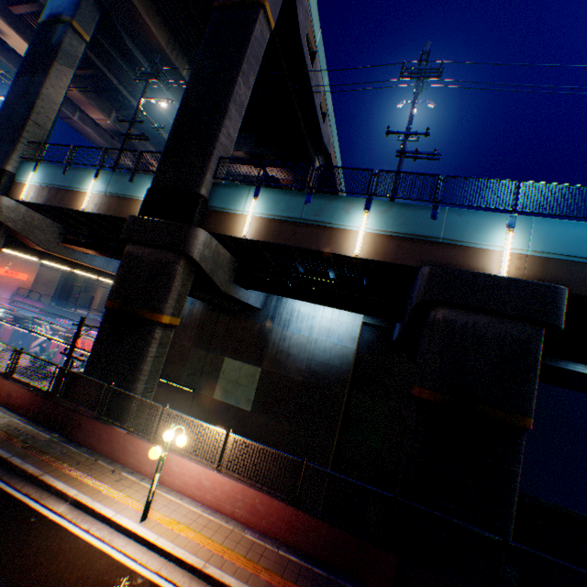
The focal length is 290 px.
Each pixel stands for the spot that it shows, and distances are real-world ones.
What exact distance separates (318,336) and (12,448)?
15.5 metres

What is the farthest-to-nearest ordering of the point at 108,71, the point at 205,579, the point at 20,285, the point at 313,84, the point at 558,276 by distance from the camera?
the point at 20,285
the point at 108,71
the point at 313,84
the point at 558,276
the point at 205,579

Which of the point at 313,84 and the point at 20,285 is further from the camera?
the point at 20,285

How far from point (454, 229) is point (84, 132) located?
1713 inches

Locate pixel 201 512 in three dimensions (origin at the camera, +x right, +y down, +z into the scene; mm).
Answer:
(-2704, 6417, 8609)

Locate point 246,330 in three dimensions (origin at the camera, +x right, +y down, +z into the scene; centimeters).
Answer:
(-350, 275, 2177)

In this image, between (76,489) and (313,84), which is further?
(313,84)

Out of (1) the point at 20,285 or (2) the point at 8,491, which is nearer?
(2) the point at 8,491

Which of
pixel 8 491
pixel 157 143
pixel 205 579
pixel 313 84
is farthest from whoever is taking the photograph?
pixel 157 143

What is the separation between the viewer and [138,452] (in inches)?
386

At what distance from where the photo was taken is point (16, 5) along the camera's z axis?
886 inches

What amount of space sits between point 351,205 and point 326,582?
12012 millimetres

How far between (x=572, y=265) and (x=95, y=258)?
1129 inches

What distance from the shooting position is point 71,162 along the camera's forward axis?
17.2 meters

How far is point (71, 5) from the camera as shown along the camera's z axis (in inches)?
765

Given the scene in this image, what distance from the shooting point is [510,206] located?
34.8ft

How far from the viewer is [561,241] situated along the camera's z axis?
10.1m

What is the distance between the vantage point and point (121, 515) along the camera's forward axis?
301 inches

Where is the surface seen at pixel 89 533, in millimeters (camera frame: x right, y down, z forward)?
(-4946, 5813, 7113)

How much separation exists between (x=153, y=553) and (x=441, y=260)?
40.0 feet

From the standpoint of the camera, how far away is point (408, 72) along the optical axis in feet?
44.1

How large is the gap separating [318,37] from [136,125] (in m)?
23.6

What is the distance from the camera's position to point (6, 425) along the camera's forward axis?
34.4ft
